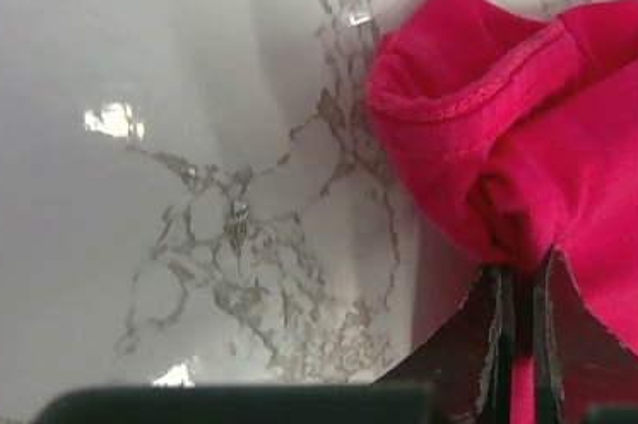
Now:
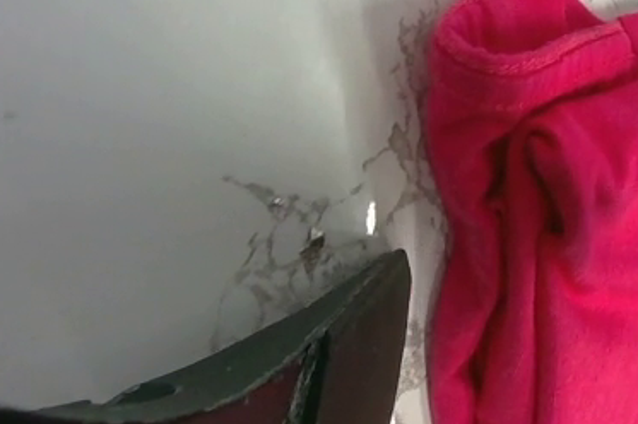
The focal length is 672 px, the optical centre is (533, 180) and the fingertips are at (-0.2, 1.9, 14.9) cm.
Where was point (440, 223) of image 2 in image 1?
[383, 195]
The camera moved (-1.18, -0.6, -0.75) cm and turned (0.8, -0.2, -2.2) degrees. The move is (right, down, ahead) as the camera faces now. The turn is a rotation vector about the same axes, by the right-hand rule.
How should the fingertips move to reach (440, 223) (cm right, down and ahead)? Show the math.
In image 1: (383, 195)
Lens distortion: small
Corrected for the turn = (383, 195) rotated by (-0.8, 0.2, 2.2) degrees = (385, 199)
Disparity in x = 385 - 440 = -55 px
Pixels from centre = 385 - 533 = -148 px
Depth = (focal length · move right - pixels from centre · move ahead) / disparity = (672 · (-1.18) - (-148) · (-0.75)) / (-55) = (-792.96 - 111) / (-55) = -903.96 / (-55) = 16.4 cm
Right of the camera = (x - centre x) · depth / focal length = (440 - 533) · 16.4 / 672 = -2.3 cm
Down from the camera = (y - centre y) · depth / focal length = (223 - 180) · 16.4 / 672 = 1.0 cm
From the fingertips = (right, down, depth) - fingertips = (-2.3, 1.0, 16.4) - (-0.2, 1.9, 14.9) = (-2.1, -0.9, 1.5) cm
Would the fingertips close on that exact spot? no
